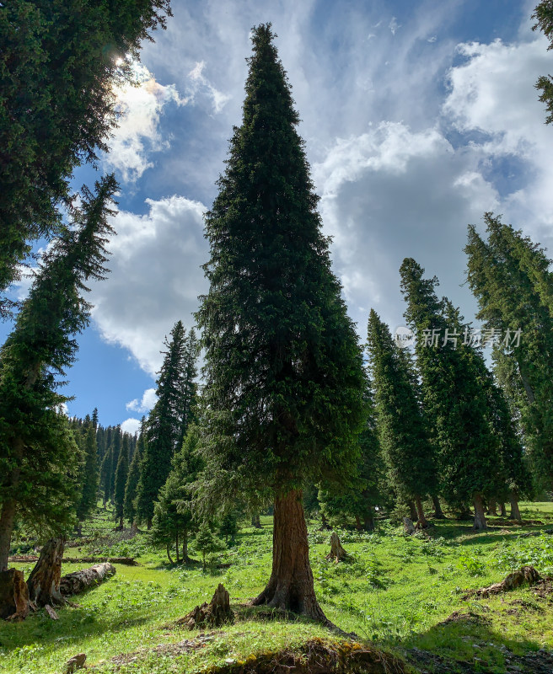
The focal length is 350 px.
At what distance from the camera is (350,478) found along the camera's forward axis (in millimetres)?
10195

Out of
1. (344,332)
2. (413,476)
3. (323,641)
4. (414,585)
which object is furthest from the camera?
(413,476)

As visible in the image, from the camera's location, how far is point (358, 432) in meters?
10.2

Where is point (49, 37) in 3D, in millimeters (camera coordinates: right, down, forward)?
(-4712, -6216, 7199)

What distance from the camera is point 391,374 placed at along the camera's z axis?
31.6 meters

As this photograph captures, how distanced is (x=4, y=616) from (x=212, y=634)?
8721mm

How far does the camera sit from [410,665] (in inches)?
235

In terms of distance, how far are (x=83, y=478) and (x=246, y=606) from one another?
48.1 meters

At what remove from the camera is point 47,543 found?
13711 mm

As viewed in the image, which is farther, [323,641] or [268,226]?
[268,226]

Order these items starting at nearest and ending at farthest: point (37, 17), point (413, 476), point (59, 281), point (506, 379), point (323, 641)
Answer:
1. point (323, 641)
2. point (37, 17)
3. point (59, 281)
4. point (413, 476)
5. point (506, 379)

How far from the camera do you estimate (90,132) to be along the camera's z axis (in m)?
8.86

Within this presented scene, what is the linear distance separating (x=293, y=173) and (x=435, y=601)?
15004mm

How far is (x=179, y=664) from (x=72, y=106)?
10661mm

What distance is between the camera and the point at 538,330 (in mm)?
25328

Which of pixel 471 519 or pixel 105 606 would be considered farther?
pixel 471 519

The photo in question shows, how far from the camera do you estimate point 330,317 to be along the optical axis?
10688mm

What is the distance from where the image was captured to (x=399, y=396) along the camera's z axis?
30.2 m

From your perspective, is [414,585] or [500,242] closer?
[414,585]

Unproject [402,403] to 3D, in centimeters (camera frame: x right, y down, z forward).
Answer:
(1085, 577, 2989)

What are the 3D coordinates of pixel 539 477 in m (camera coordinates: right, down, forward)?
(18.18, 9.72, 24.03)

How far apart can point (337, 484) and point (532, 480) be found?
2252 cm

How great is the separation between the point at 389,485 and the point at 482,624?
2177 cm
